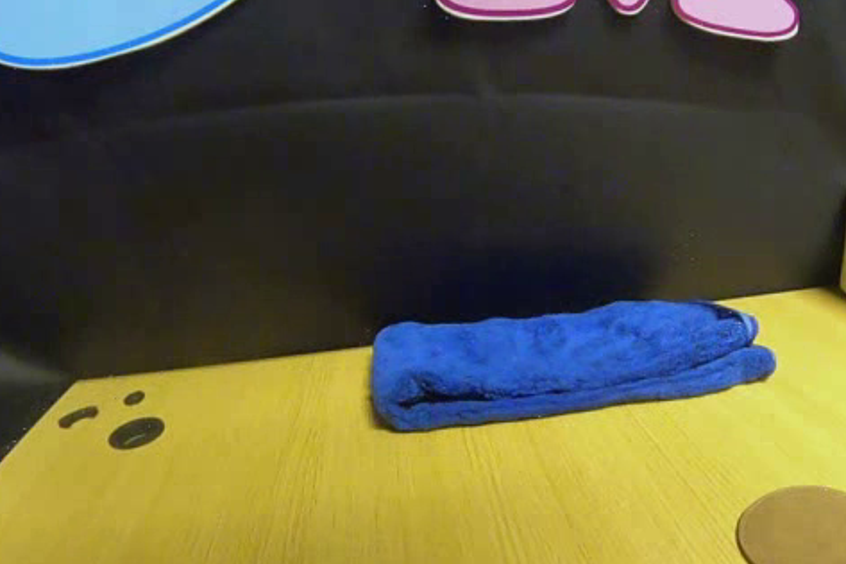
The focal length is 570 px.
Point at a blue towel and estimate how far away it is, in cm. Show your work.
Location: (499, 369)
Endpoints: (372, 380), (752, 343)
Apparent span = sqrt((752 - 372)^2 + (380 - 343)^2) = 382 px
Real span: about 32.7 cm
Depth = focal length * real span / apparent span = 570 * 32.7 / 382 = 48.8 cm
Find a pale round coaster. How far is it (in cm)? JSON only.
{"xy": [811, 530], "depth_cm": 26.5}
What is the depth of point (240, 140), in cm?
40.5
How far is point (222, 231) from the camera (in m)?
0.450
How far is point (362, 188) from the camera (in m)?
0.456
